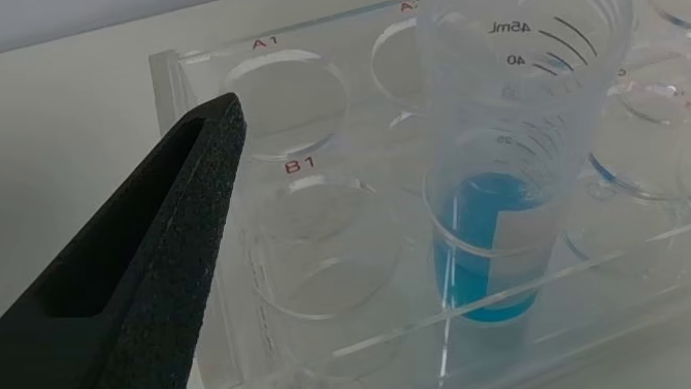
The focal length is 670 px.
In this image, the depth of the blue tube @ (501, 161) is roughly 110 mm.
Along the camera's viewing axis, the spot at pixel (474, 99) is 99 mm out.
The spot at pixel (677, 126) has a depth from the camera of 180 mm.
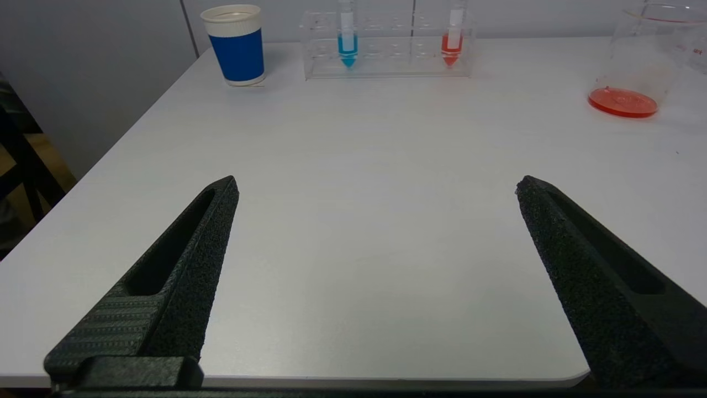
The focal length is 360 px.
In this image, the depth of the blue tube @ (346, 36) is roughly 488 mm.
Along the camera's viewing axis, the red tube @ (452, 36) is 482 mm out.
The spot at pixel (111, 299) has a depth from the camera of 72 mm.
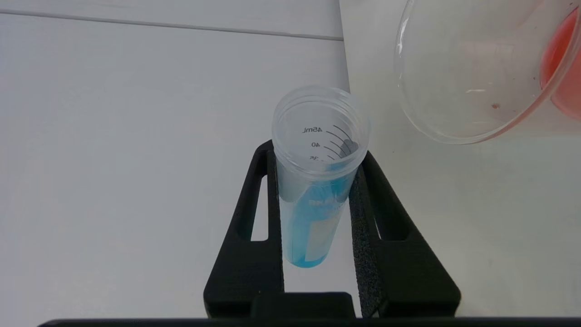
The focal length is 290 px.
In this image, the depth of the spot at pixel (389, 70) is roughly 343 mm.
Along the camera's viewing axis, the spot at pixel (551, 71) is 176 mm out.
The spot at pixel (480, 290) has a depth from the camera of 235 mm.
